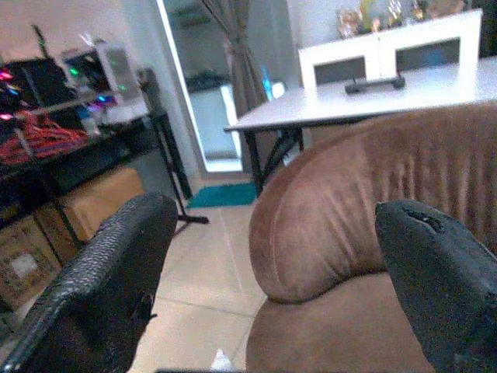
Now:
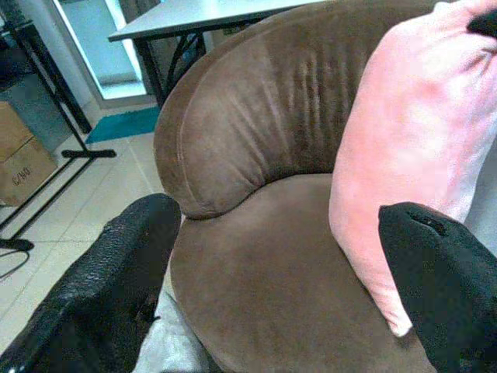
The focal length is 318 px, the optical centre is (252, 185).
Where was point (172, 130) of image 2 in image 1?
[268, 215]
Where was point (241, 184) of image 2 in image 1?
[327, 274]
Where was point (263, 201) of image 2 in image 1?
[348, 296]
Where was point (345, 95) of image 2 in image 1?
[443, 198]
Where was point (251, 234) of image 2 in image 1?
[333, 329]
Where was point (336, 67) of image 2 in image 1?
[435, 171]
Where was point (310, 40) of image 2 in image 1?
[408, 143]
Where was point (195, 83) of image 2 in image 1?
[294, 175]
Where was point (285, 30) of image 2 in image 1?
[383, 133]
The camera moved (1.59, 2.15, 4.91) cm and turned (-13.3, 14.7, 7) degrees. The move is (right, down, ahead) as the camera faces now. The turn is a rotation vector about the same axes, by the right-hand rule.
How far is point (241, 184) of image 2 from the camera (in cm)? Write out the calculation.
In image 1: (327, 274)
Lens distortion: small
Without the rotation = (327, 274) rotated by (13.3, -14.7, -7) degrees = (248, 192)
Disparity in y = 192 − 184 = 8 px, too small to triangulate
Estimated depth ≈ 76.2 cm
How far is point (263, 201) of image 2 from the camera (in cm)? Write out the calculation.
In image 1: (348, 296)
Lens distortion: small
Without the rotation = (348, 296) rotated by (13.3, -14.7, -7) degrees = (268, 208)
Disparity in y = 208 − 201 = 7 px, too small to triangulate
Estimated depth ≈ 76.4 cm
